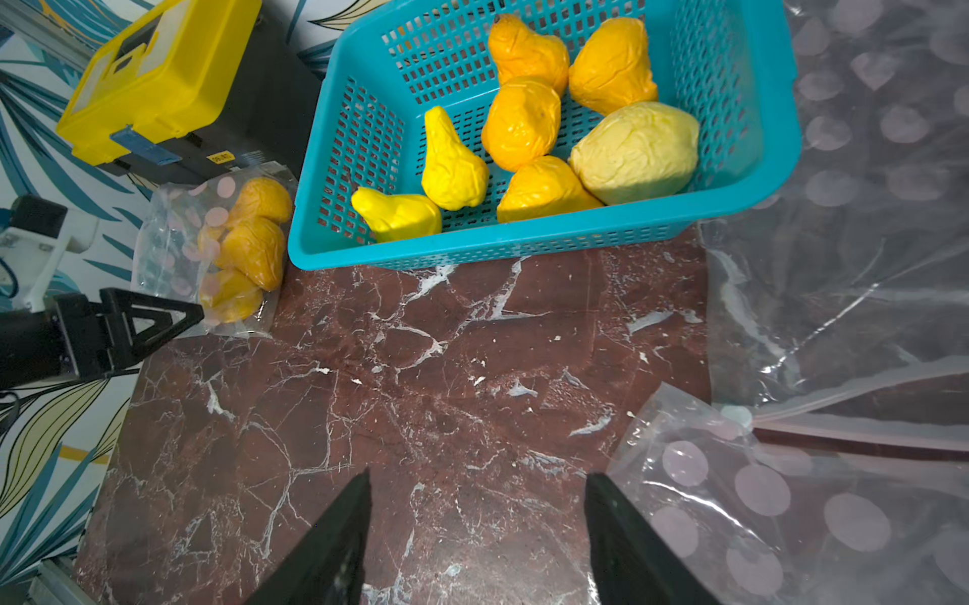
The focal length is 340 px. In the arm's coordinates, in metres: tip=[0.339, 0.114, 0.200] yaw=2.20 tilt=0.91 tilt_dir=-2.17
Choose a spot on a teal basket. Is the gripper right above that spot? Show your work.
Teal basket: at (412, 59)
Going straight down, the gripper lands at: (577, 461)
Error right in the image ≈ -0.128 m
Error up in the image ≈ 0.376 m
Image right, in the arm's axes = (cos(yaw), sin(yaw)) = (cos(2.20), sin(2.20)) = (-0.589, 0.808)
Image up, in the arm's axes = (-sin(yaw), cos(yaw)) = (-0.808, -0.589)
Move = error right × image right + error up × image up = -0.128 × (-0.589, 0.808) + 0.376 × (-0.808, -0.589) = (-0.228, -0.325) m
Target = tip + move = (0.339, 0.114) + (-0.228, -0.325) = (0.111, -0.211) m
Distance to move = √((-0.228)² + (-0.325)²) = 0.397 m
Lined up (within 0.02 m)? 0.397 ≥ 0.02, so no
